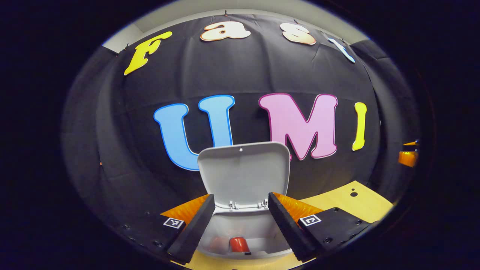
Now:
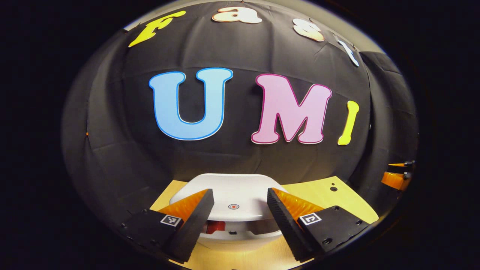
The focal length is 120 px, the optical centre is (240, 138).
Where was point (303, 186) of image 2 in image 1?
[321, 197]
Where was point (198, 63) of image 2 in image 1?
[198, 93]
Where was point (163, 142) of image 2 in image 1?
[178, 173]
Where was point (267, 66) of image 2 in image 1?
[268, 85]
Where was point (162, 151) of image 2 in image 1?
[179, 180]
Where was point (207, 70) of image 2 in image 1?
[208, 99]
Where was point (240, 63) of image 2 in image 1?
[239, 86]
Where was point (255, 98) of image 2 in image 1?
[262, 122]
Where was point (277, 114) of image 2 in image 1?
[286, 135]
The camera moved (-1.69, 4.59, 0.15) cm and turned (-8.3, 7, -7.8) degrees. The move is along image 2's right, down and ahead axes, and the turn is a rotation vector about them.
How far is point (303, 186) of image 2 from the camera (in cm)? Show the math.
Same point in image 1: (321, 197)
Lens distortion: too large to triangulate
Depth by eye ≈ 61.6 cm
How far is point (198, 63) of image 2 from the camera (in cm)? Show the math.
Same point in image 1: (198, 93)
Lens distortion: too large to triangulate
Depth by eye ≈ 33.5 cm
